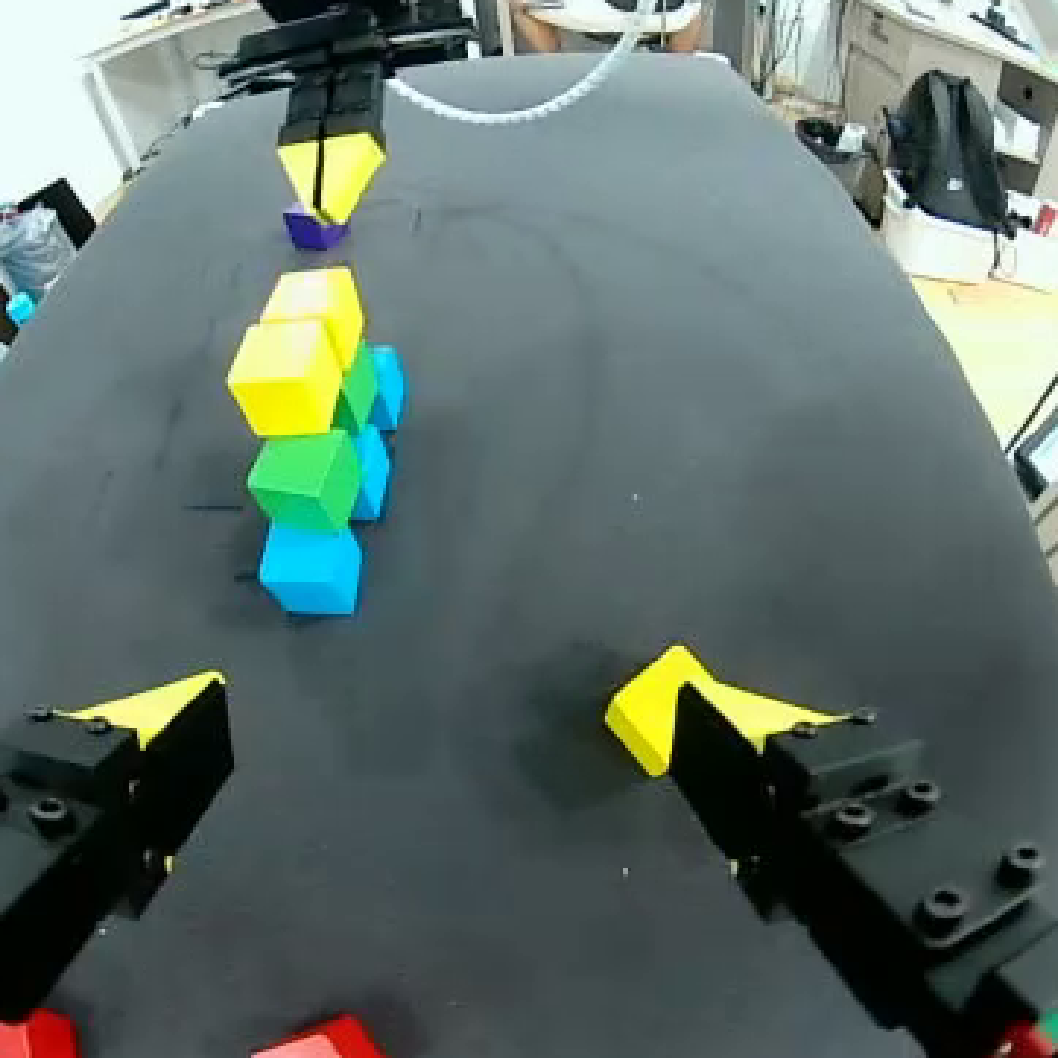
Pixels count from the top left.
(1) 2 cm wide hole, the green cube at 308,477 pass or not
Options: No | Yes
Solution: No
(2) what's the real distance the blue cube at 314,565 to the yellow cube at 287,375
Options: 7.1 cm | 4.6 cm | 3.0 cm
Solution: 7.1 cm
